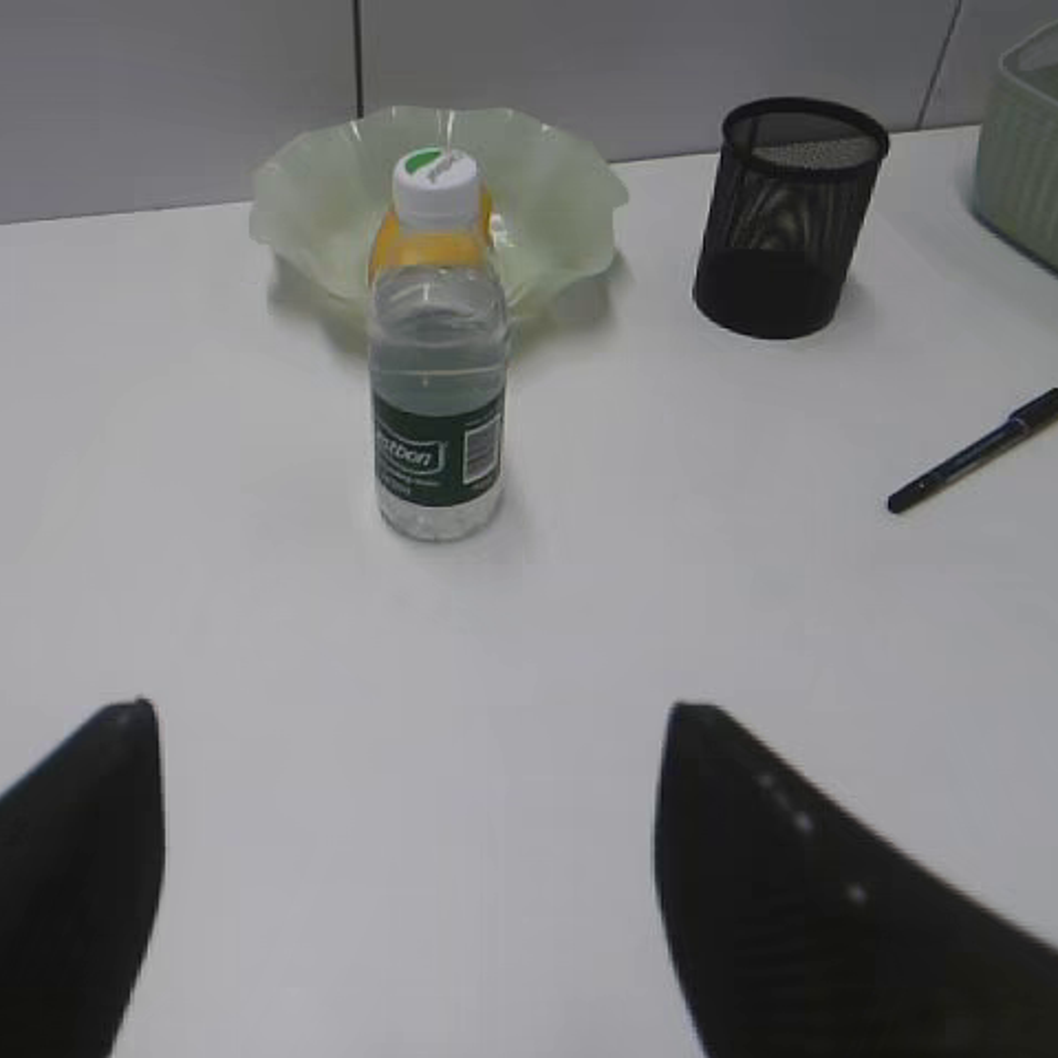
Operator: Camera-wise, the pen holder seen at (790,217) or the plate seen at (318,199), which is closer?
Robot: The pen holder
